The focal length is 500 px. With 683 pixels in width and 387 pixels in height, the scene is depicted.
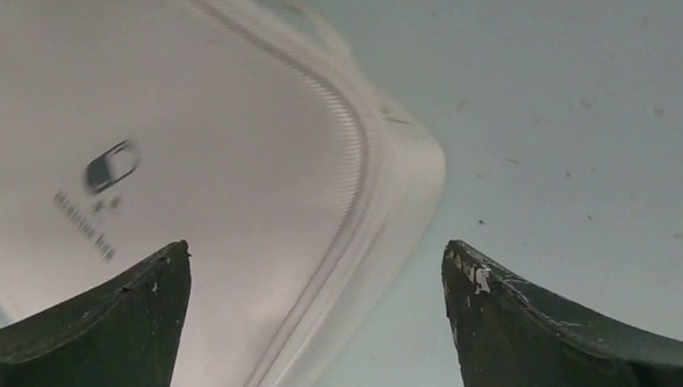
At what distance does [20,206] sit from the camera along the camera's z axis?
0.26 metres

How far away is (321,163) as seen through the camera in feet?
0.63

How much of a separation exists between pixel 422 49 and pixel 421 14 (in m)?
0.02

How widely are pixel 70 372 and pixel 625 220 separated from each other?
22.5 centimetres

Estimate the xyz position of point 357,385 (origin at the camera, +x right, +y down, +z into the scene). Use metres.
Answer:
(0.009, 0.110, 0.289)

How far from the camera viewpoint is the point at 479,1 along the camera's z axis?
245 millimetres

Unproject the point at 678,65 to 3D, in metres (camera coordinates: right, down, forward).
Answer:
(0.141, -0.054, 0.213)

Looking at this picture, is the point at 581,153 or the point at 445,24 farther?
the point at 445,24

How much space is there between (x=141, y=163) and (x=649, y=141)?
0.23m

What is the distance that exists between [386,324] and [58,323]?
21.4 centimetres

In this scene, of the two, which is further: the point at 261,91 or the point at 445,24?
the point at 445,24

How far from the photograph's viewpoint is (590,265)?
23.3 centimetres

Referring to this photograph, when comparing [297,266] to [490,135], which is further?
[490,135]

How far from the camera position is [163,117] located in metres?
0.22

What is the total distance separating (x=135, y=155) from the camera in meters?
0.23

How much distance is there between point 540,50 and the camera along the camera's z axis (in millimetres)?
235

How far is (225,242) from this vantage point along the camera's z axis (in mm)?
209
